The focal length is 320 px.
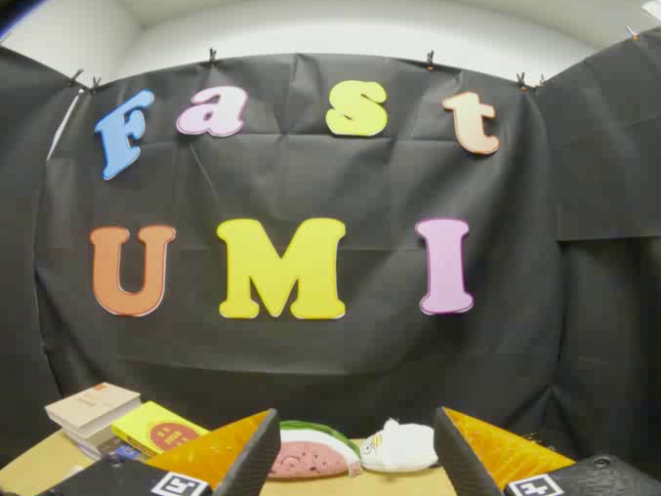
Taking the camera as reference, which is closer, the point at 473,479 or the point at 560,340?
the point at 473,479

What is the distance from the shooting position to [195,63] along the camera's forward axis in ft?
3.21

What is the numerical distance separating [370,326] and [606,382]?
0.74 metres

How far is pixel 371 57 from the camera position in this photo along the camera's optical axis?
3.246 feet

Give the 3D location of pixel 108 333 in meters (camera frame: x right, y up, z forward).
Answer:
(-0.743, -0.292, 0.803)

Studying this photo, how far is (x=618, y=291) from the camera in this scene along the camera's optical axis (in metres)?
0.58

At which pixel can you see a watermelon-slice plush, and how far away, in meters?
(311, 452), 0.497 meters

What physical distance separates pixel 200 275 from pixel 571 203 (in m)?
1.18

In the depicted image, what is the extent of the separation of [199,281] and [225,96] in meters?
0.73

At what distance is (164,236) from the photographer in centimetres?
88.0

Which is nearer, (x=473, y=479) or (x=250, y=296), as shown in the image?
(x=473, y=479)

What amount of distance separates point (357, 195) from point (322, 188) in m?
0.10

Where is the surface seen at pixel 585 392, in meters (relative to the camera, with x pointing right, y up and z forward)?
(0.745, -0.478, 0.600)

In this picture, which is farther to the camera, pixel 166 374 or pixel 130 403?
pixel 166 374

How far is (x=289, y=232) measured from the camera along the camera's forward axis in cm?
88.4

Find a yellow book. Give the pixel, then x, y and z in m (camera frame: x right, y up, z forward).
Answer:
(156,429), at (-0.433, -0.467, 0.534)

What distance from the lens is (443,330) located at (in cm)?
84.0

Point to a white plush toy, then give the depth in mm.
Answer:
[400,445], 502 mm

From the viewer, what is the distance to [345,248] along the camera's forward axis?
2.881 feet

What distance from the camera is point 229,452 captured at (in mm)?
91
